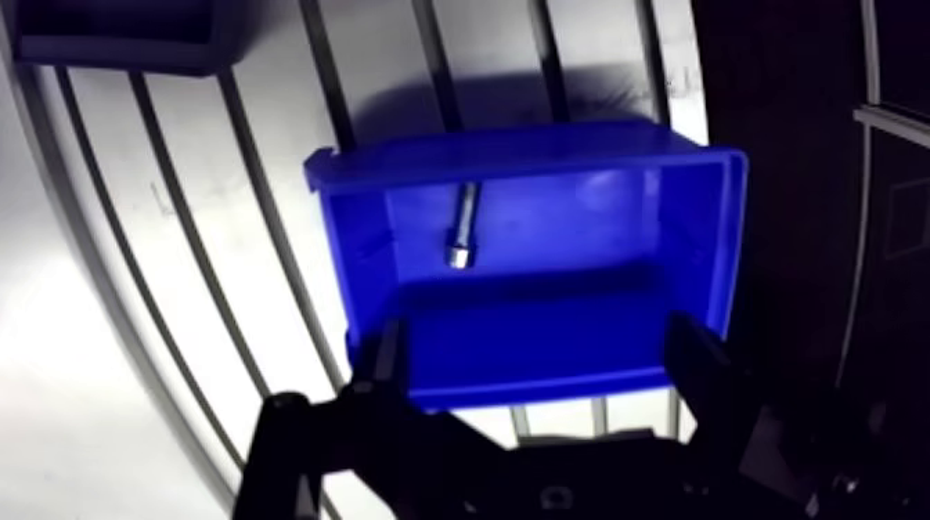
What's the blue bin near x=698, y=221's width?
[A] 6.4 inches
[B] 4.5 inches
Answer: B
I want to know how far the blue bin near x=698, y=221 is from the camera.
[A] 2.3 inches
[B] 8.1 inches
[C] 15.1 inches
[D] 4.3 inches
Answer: B
